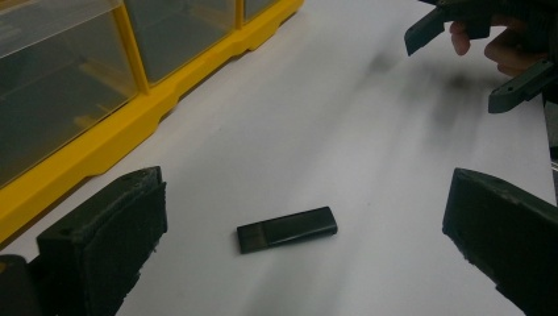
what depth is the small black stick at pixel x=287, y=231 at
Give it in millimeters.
About 173 millimeters from the camera.
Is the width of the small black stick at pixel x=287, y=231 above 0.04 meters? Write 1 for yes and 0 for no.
0
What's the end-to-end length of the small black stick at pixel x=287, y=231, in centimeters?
I make the small black stick at pixel x=287, y=231 about 6.1 centimeters.
